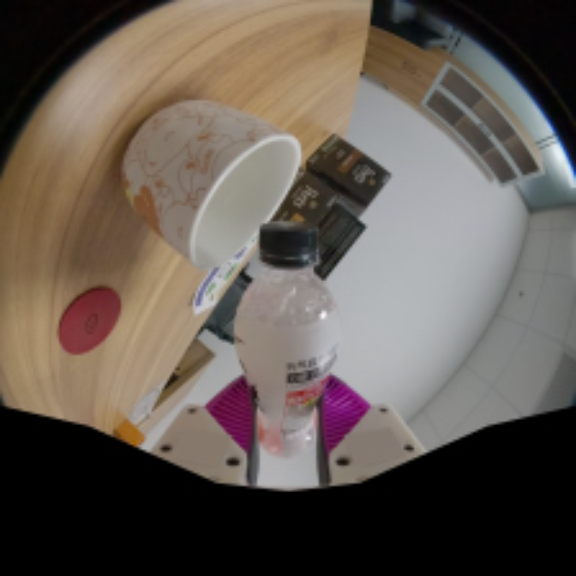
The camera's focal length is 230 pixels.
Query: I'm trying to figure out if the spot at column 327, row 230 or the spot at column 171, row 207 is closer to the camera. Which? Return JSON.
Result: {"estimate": "spot at column 171, row 207"}
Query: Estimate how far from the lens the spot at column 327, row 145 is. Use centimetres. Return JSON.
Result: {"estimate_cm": 38}
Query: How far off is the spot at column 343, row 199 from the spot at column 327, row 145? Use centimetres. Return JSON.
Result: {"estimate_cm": 12}
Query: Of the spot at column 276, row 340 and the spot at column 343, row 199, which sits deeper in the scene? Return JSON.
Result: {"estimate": "spot at column 343, row 199"}
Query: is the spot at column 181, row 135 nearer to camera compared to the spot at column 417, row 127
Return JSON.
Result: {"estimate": true}
